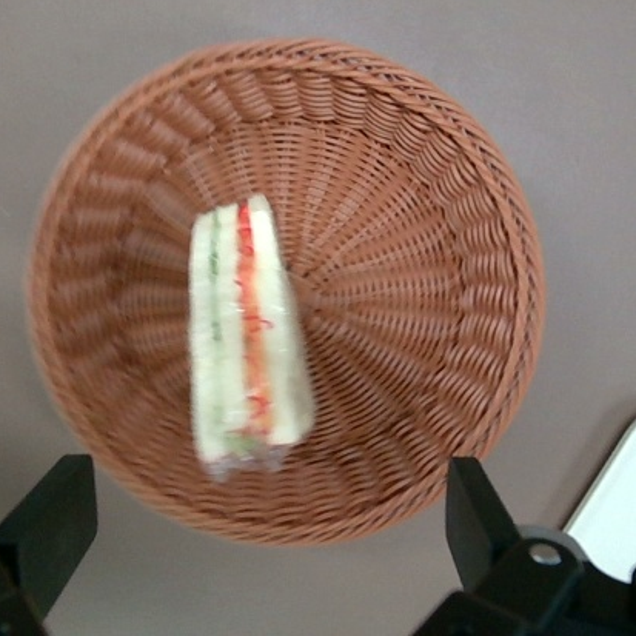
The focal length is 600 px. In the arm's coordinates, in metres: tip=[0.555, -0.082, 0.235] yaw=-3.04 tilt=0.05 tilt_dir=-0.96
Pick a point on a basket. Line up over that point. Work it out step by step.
Basket: at (405, 228)
Spot straight below the gripper: (301, 337)
Gap right in the image ≈ 0.063 m
Gap up in the image ≈ 0.054 m
Image right, in the arm's axes = (cos(yaw), sin(yaw)) = (cos(-3.04), sin(-3.04)) = (-0.995, -0.101)
Image up, in the arm's axes = (-sin(yaw), cos(yaw)) = (0.101, -0.995)
Move = gap right × image right + gap up × image up = 0.063 × (-0.995, -0.101) + 0.054 × (0.101, -0.995) = (-0.057, -0.060) m
Target = tip + move = (0.555, -0.082) + (-0.057, -0.060) = (0.498, -0.142) m
Distance to move = √((-0.057)² + (-0.060)²) = 0.083 m
Lined up before moving (within 0.02 m)? 0.083 ≥ 0.02, so no
